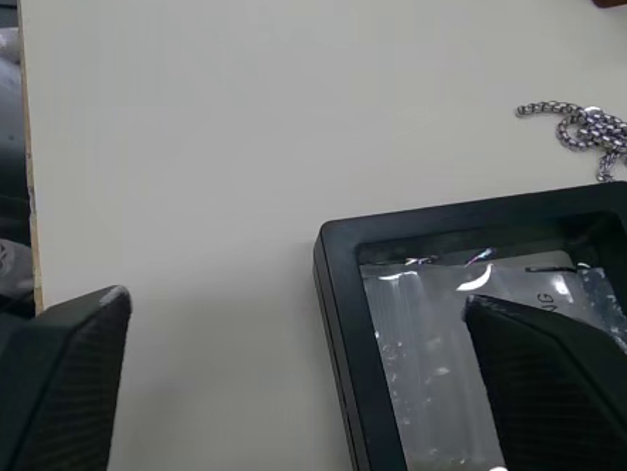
> Along the viewing direction, how far away is point (319, 256) (centimetres)? Reply in plain English.
Close to 11.9 cm.
> Tell me the distance from the viewpoint to point (146, 148). Answer in centimetres. Reply in plain English.
Maybe 14.2 cm.
> In this picture, how far from the camera is point (264, 305) (centimetres)? Reply in plain English.
12.5 cm, roughly.
> How much distance separates the camera from point (169, 405) (centimetres)? Reply in plain English.
The depth is 11.2 cm.
> In this picture, how far from the camera is point (273, 135) (centimetres)? Reply in plain English.
About 14.7 cm.
